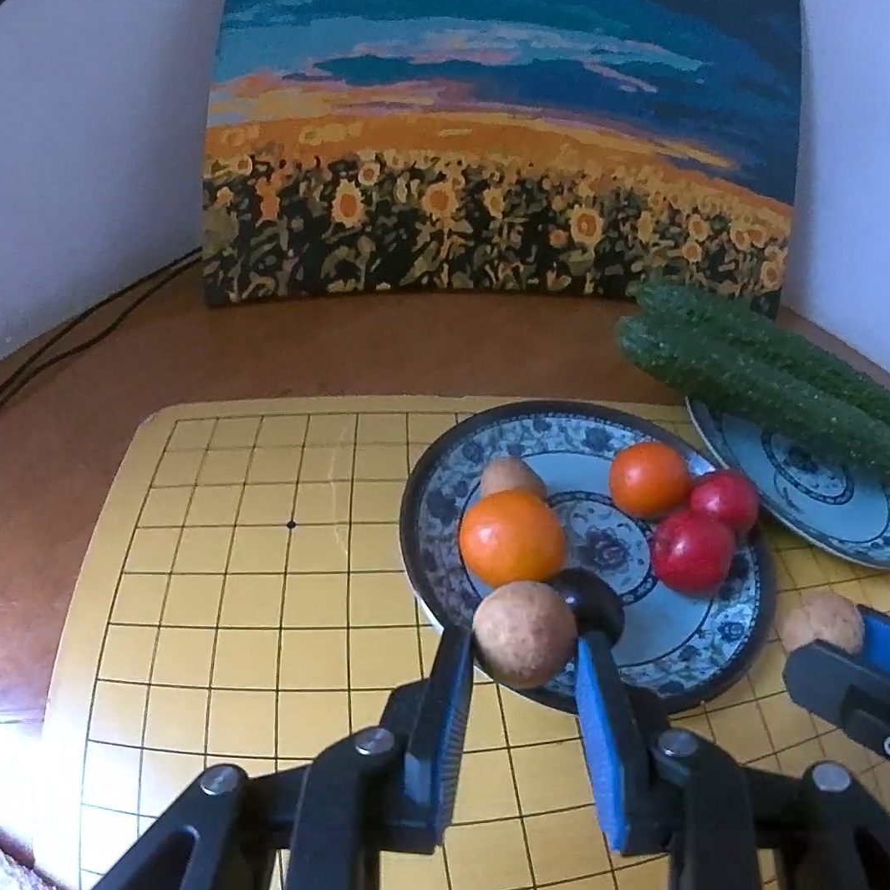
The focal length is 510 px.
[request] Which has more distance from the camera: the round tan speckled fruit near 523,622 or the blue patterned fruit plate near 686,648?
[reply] The farther one is the blue patterned fruit plate.
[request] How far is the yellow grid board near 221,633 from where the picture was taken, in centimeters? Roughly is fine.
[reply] I'd say 15 centimeters.
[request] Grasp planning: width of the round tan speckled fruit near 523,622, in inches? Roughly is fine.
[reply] Approximately 1 inch.
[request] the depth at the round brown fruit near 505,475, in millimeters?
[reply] It's 186 millimeters away.
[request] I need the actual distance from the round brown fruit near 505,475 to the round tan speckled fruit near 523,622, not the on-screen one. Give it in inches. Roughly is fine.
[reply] That's roughly 3 inches.
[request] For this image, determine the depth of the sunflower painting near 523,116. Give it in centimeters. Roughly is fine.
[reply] Around 28 centimeters.
